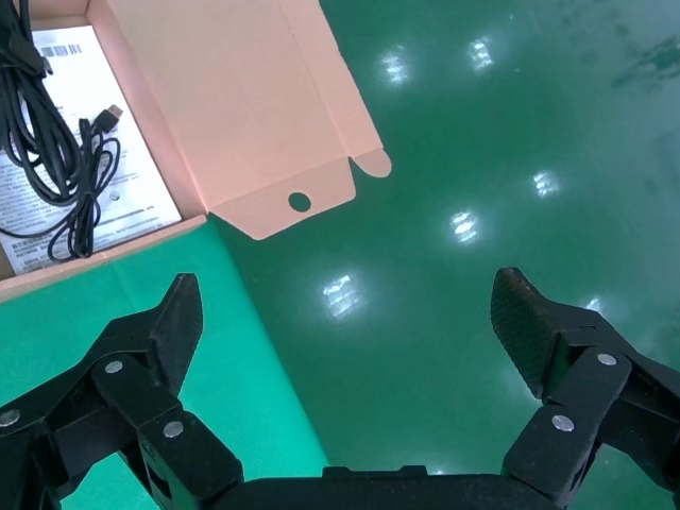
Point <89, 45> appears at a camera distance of 17.3 inches.
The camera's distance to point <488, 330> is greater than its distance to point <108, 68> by 10.5 inches.
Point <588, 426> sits 3.2 inches from the camera.
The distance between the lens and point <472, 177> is 30.1 inches.
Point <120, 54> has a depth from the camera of 16.8 inches.
